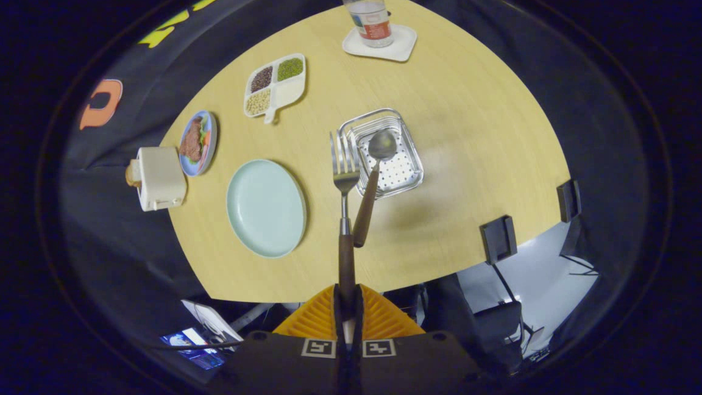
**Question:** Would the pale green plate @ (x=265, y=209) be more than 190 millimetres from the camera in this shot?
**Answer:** yep

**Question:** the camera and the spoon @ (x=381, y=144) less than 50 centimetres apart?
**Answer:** yep

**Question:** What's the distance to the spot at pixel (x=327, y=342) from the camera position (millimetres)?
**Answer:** 60 millimetres

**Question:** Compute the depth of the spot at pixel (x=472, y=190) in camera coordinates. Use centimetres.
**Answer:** 26.5 centimetres

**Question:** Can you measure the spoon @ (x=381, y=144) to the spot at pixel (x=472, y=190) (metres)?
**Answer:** 0.163 metres

